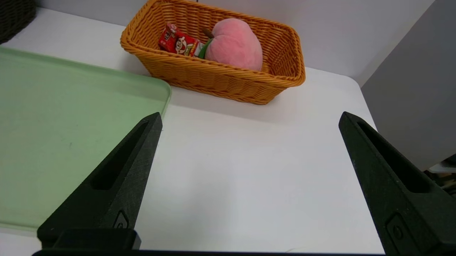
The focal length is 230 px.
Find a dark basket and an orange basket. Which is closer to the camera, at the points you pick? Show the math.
Dark basket: at (19, 11), depth ≈ 42.4 cm
Orange basket: at (214, 78), depth ≈ 37.5 cm
Compare the depths: 37.5 < 42.4
Closer: orange basket
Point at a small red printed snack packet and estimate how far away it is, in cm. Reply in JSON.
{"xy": [176, 42], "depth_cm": 41.9}
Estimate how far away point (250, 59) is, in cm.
39.6
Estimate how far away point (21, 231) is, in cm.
24.3
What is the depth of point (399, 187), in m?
0.07
